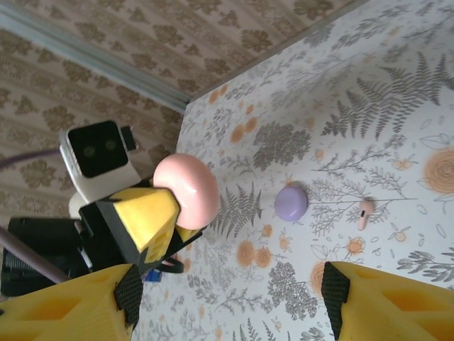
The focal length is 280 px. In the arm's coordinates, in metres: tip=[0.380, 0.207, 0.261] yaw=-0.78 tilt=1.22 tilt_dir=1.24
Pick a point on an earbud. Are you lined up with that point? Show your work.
Earbud: at (365, 212)
Going straight down, the gripper lands: right of the picture
Gap right in the picture ~ -0.045 m
Gap up in the picture ~ 0.101 m
Picture right, in the arm's axes = (cos(yaw), sin(yaw)) = (cos(-0.78), sin(-0.78)) = (0.711, -0.703)
Picture up, in the arm's axes = (-sin(yaw), cos(yaw)) = (0.703, 0.711)
Move = gap right * picture right + gap up * picture up = -0.045 * (0.711, -0.703) + 0.101 * (0.703, 0.711) = (0.039, 0.103) m
New position = tip + move = (0.380, 0.207) + (0.039, 0.103) = (0.419, 0.310) m
Length of the move = sqrt(0.039**2 + 0.103**2) = 0.110 m
Lined up (within 0.02 m)? 0.110 >= 0.02, so no
